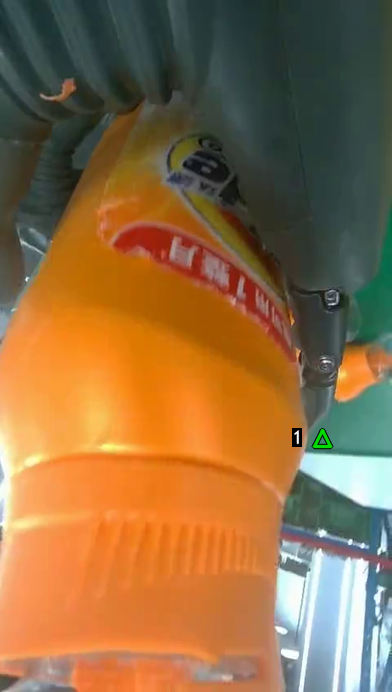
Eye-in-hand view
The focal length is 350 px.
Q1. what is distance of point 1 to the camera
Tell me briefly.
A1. I'd estimate 0.785 metres.

